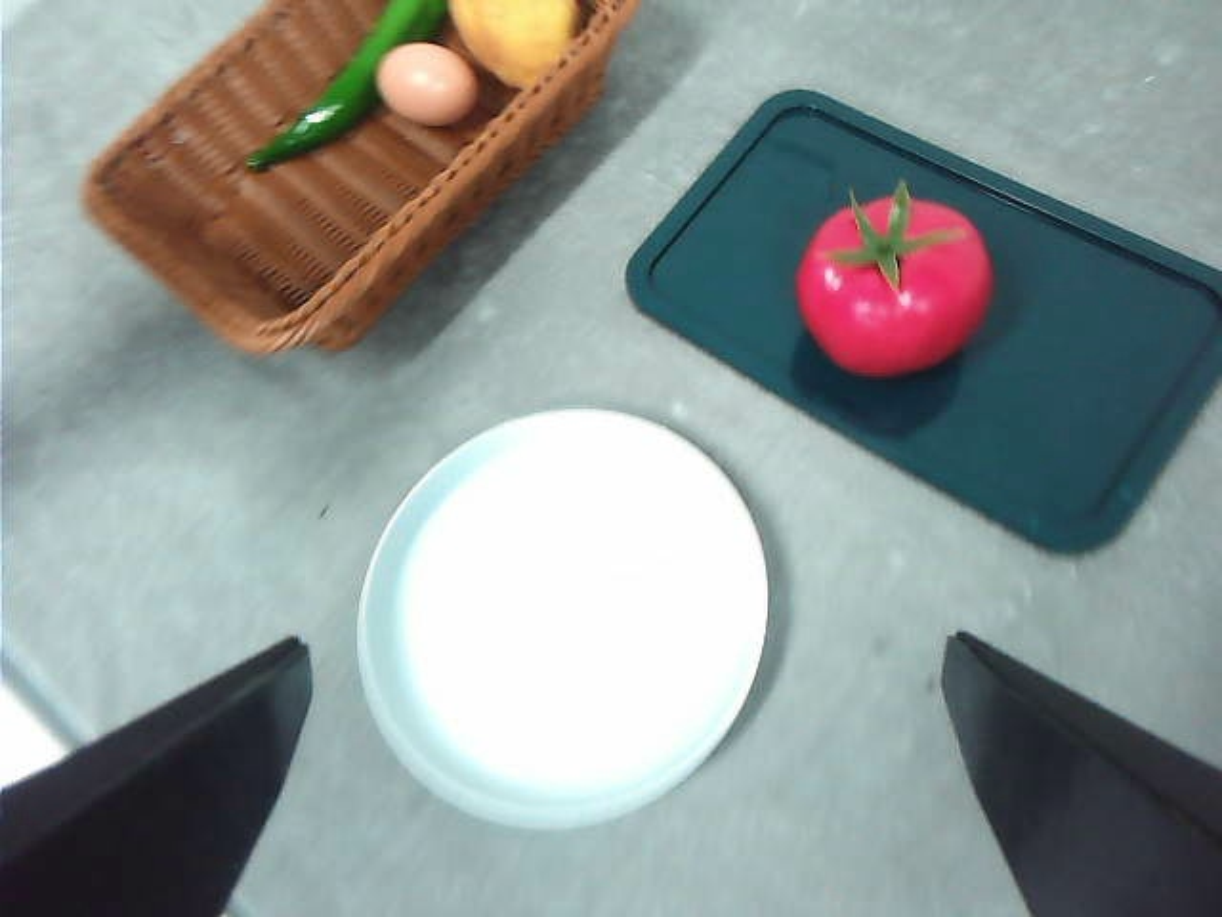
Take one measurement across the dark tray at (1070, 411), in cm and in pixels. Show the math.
Real size ≈ 26.8 cm
Edge pixels: (707, 170), (1182, 439)
Size in the image = sqrt((1182 - 707)^2 + (439 - 170)^2) = 546 px
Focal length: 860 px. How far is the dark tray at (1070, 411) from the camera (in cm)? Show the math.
Distance = focal length * real size / size in the image = 860 * 26.8 / 546 = 42.2 cm
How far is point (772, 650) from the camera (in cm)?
38.0
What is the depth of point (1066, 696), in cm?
10.0
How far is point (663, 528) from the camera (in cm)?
40.6
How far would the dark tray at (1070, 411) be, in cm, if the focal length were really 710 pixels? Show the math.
Distance = focal length * real size / size in the image = 710 * 26.8 / 546 = 34.8 cm
